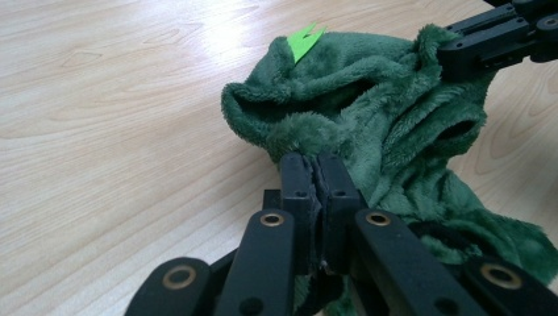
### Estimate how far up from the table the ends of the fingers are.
8.0 cm

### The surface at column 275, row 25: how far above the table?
0.0 cm

